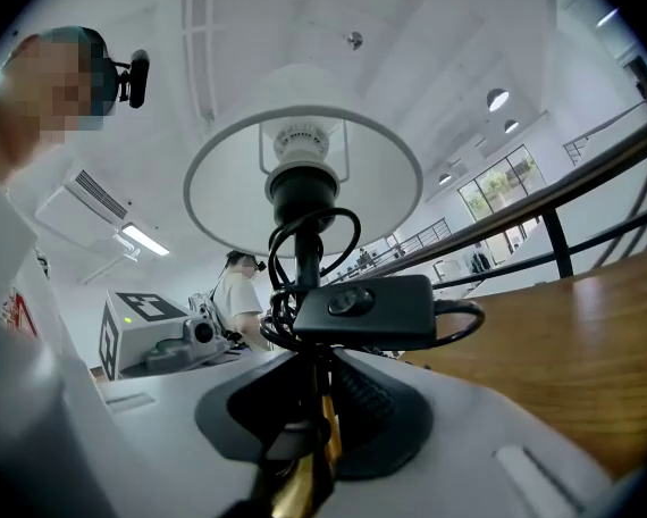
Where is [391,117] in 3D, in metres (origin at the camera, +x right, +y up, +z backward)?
(1.437, 3.040, -2.966)

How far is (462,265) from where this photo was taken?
18.623 feet

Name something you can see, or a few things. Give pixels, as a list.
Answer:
- brass-coloured stem [330,422]
- inline switch [363,309]

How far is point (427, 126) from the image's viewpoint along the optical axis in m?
3.40

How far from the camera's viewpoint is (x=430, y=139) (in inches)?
153.44

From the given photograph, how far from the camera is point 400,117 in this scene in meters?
3.01

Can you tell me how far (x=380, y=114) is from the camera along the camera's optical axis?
282.7 cm

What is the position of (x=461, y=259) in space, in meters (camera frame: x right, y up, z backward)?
(5.415, 0.028, -5.691)

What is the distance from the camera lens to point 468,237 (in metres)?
0.59

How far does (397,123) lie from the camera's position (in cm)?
316.0

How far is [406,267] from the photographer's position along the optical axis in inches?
37.89
